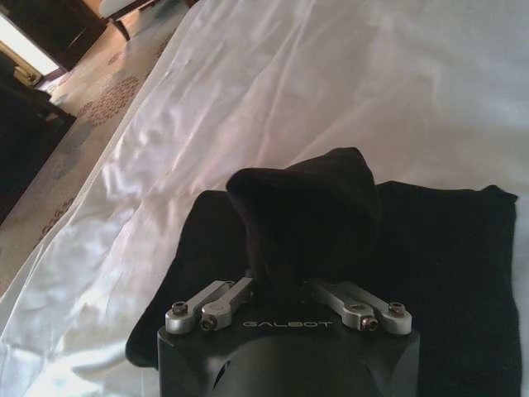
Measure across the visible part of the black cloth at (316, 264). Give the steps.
True span ≈ 26.2 cm
Opposite edges: (178, 250), (511, 286)
Apparent span = √((511 - 178)² + (286 - 250)²) = 335 px
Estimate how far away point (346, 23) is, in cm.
42.5
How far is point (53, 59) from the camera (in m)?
3.90
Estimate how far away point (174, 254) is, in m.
0.35
